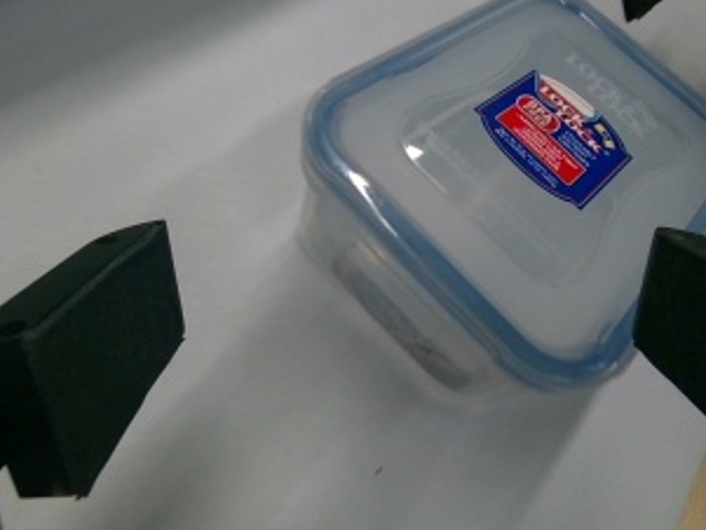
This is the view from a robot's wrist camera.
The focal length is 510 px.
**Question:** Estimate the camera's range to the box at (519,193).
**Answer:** ~119 millimeters

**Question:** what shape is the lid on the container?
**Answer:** It's roughly a rectangle with rounded corners.

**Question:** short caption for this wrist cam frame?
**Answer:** Clear lidded food container between gripper fingers

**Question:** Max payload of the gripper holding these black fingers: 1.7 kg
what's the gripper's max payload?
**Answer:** 1.7 kg

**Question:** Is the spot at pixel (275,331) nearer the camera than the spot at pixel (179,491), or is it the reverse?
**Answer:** the spot at pixel (179,491)

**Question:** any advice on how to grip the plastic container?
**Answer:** Grip it gently by opposite sides so the thin plastic doesn't flex or slip.

